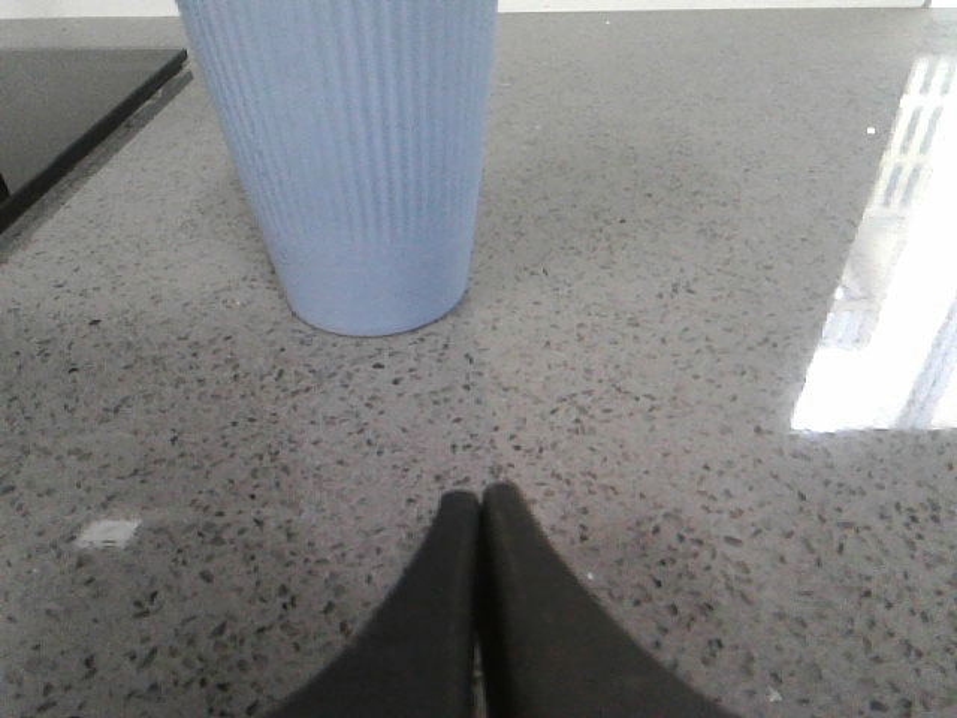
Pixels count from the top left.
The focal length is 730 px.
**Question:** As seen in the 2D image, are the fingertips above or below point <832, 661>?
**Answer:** above

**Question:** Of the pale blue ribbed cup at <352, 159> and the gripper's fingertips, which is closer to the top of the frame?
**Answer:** the pale blue ribbed cup at <352, 159>

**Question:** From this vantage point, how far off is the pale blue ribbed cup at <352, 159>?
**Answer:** 168 mm

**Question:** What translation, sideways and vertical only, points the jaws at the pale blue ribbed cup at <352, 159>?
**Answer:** left 30 mm and up 51 mm

